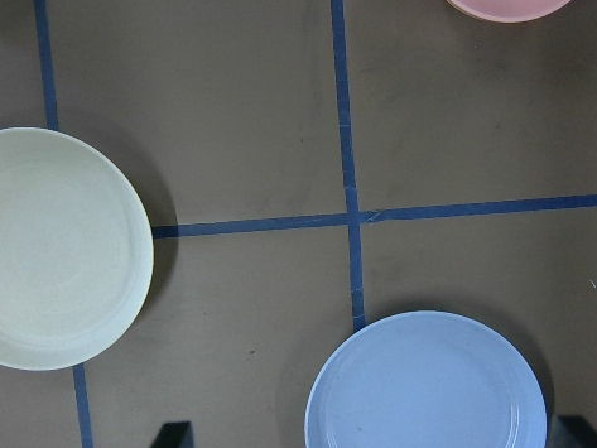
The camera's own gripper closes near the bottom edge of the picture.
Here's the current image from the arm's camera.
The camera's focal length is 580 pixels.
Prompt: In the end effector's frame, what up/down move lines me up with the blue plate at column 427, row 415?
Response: Down: 0.144 metres

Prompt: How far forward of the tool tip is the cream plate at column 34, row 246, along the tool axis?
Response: 0.342 metres

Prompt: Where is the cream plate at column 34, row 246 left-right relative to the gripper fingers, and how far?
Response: Left: 0.262 metres

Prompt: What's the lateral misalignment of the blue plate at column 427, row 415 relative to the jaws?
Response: Right: 0.075 metres

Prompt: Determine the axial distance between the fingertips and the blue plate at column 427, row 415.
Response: 0.338 metres

